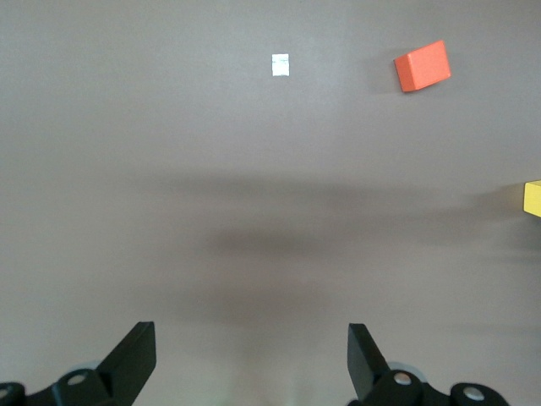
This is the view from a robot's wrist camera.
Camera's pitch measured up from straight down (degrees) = 15
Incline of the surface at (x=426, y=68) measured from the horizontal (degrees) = 2
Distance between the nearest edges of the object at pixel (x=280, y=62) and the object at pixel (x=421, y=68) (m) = 0.151
